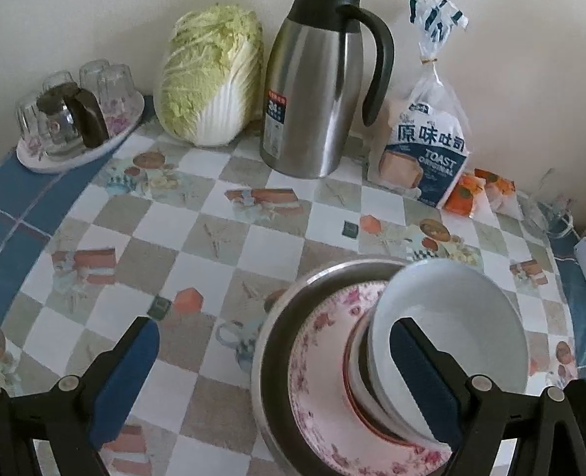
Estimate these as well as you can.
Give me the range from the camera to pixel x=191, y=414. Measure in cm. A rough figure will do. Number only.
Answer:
22
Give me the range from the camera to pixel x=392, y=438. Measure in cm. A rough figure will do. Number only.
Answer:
15
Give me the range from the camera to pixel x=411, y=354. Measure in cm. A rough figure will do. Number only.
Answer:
9
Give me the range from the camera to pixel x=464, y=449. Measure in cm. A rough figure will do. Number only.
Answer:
5
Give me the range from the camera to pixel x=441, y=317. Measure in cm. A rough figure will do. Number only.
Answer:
18
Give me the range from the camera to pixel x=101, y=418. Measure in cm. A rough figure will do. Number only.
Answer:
6
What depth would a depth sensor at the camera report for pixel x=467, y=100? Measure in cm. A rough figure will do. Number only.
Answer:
42
